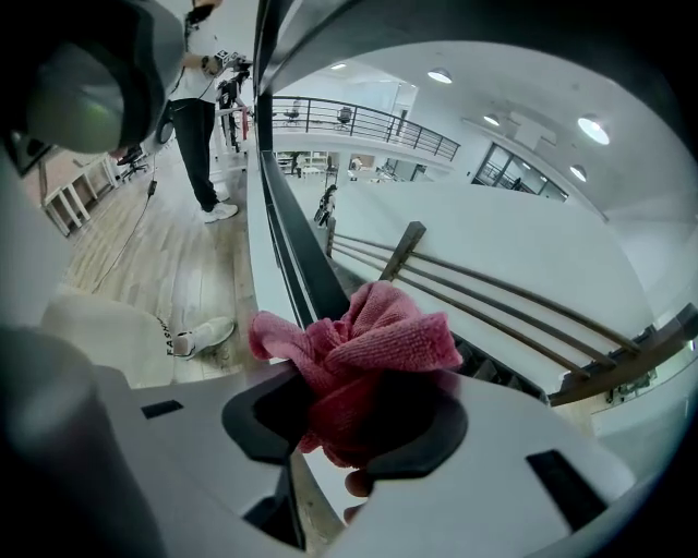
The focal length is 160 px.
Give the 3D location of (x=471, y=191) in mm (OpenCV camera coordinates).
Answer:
(1115, -739, 1157)

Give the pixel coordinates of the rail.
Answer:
(291, 251)

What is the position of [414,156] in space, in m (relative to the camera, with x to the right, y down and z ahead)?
(2.447, -4.190, 4.841)

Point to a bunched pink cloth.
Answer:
(365, 349)

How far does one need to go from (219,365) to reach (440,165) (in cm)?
826.0

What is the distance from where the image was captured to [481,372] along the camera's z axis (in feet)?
3.426

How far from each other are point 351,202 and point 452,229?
6.943ft

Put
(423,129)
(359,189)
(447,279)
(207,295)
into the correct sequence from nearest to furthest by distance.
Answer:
(207,295)
(447,279)
(359,189)
(423,129)

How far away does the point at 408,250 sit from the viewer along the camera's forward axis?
77.51 inches

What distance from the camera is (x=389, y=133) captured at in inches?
163.71

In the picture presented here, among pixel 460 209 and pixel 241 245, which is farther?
pixel 460 209

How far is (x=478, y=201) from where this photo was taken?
1.129m

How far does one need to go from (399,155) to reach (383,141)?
0.741m

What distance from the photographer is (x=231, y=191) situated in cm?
143.5

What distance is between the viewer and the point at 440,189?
1433 mm

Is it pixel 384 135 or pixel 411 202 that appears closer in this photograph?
pixel 411 202

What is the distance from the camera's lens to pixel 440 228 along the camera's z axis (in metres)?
1.546

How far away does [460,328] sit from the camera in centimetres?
146.5

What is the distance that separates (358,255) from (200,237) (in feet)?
8.697
